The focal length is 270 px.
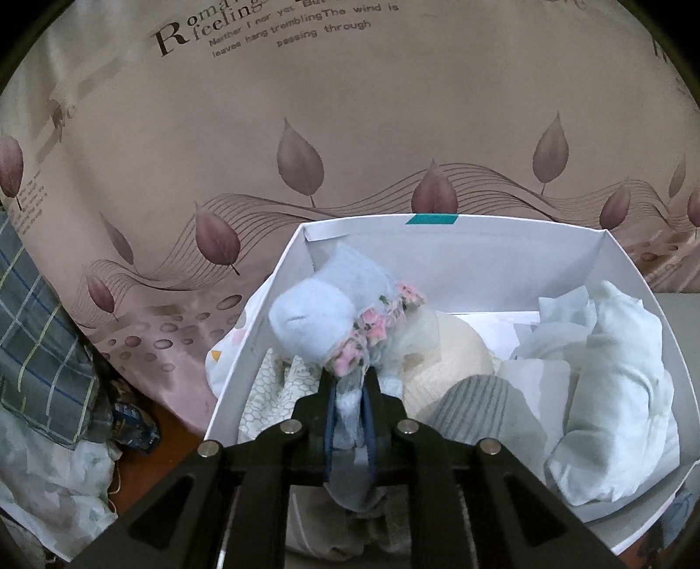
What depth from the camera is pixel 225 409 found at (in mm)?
115

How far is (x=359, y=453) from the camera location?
0.089m

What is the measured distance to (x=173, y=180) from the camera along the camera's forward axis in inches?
10.20

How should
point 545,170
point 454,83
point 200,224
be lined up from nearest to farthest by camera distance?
point 454,83, point 545,170, point 200,224

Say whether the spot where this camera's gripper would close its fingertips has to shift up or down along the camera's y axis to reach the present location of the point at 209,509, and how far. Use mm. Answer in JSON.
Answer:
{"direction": "down", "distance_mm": 18}

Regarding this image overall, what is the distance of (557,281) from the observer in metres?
0.208

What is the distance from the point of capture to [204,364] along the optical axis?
450 millimetres

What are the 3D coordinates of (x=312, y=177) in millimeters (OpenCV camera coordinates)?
(-39, -141, 282)

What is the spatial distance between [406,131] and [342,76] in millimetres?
86

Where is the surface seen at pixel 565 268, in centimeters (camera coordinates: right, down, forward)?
(21.4, -3.2, 19.6)

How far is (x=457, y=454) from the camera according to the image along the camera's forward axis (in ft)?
0.221

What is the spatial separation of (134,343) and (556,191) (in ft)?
2.477

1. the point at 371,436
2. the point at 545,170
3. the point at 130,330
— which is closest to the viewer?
the point at 371,436

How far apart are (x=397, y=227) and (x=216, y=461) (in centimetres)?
19.7

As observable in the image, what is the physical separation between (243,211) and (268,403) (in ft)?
0.880

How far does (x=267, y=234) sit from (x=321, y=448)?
325 millimetres

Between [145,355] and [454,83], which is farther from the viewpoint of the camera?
[145,355]

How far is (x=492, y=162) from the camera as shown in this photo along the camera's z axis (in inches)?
9.40

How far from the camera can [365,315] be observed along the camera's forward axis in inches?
4.11

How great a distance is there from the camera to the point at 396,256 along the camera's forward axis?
226mm

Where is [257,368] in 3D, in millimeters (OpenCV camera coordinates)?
(-50, 38, 144)

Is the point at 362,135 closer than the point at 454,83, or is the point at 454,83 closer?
the point at 454,83

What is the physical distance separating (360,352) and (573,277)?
25.2 cm

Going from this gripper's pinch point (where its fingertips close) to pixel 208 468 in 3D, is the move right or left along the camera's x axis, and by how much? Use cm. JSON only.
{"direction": "left", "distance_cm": 3.8}

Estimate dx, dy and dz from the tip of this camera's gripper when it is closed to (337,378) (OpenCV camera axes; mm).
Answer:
(-3, -6, -31)

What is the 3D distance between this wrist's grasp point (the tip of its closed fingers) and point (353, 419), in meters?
0.038

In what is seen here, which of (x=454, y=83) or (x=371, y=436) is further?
(x=454, y=83)
